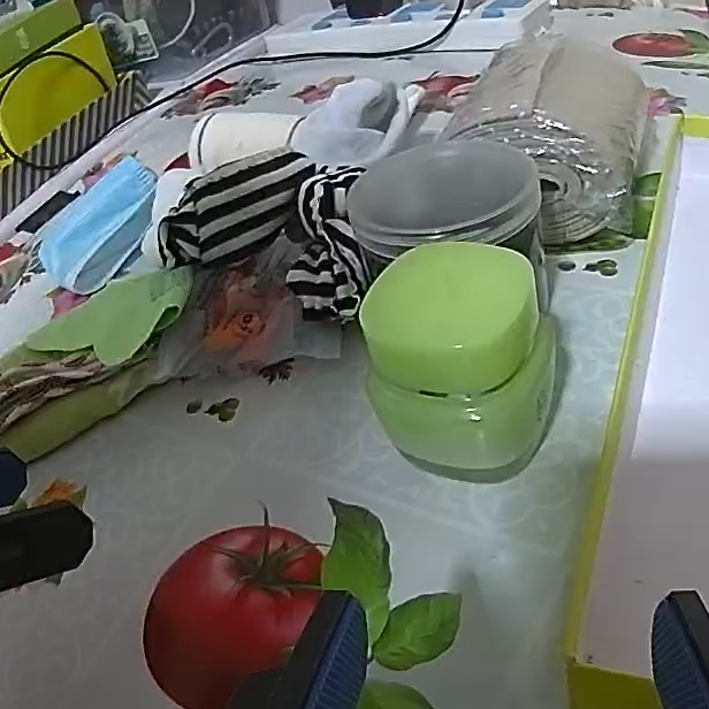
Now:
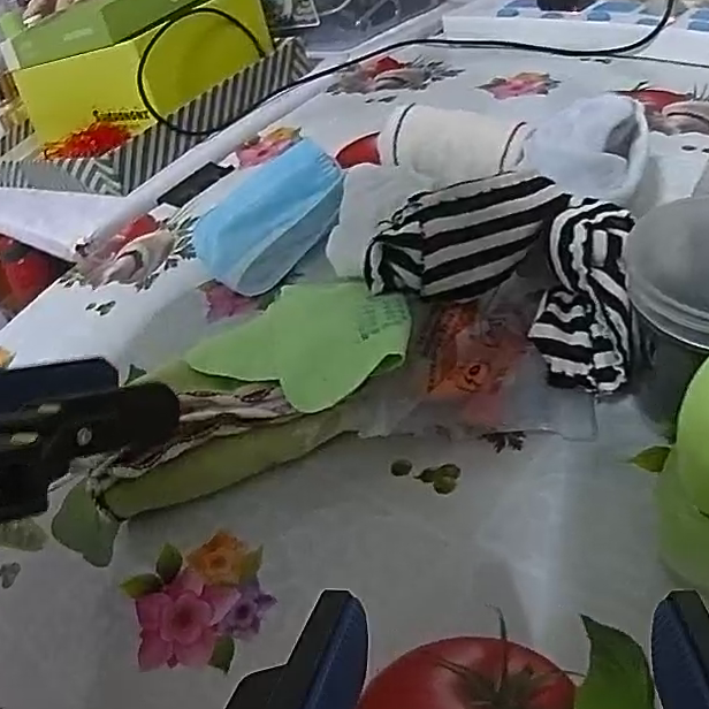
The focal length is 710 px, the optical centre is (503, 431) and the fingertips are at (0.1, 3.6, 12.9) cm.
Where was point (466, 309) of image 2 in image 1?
[241, 270]
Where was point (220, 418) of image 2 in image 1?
[49, 382]
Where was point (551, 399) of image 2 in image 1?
[307, 332]
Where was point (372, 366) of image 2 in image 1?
[156, 320]
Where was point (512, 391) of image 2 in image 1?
[277, 331]
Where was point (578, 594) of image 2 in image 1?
[328, 483]
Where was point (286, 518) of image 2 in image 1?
[105, 461]
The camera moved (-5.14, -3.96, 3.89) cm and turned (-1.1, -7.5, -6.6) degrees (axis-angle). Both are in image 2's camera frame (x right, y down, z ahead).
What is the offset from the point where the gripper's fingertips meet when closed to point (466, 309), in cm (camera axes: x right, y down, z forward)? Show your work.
Match in image 1: (241, 270)
Lens distortion: too large to triangulate
Estimated depth ≈ 25.2 cm
Right of the camera = (x - centre x) · depth / focal length = (466 - 503) · 25.2 / 710 = -1.3 cm
Down from the camera = (y - centre y) · depth / focal length = (309 - 431) · 25.2 / 710 = -4.3 cm
Offset = (right, down, depth) - fingertips = (-1.3, -4.3, 25.2) - (0.1, 3.6, 12.9) = (-1.4, -7.9, 12.3) cm
Is that point where the fingertips would close? no
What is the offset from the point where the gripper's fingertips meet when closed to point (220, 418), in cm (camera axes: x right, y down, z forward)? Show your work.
Match in image 1: (49, 382)
Lens distortion: too large to triangulate
Estimated depth ≈ 23.0 cm
Right of the camera ≈ -9.7 cm
Down from the camera ≈ -0.4 cm
Offset = (right, down, depth) - fingertips = (-9.7, -0.4, 23.0) - (0.1, 3.6, 12.9) = (-9.8, -4.0, 10.1) cm
Is that point where the fingertips would close? no
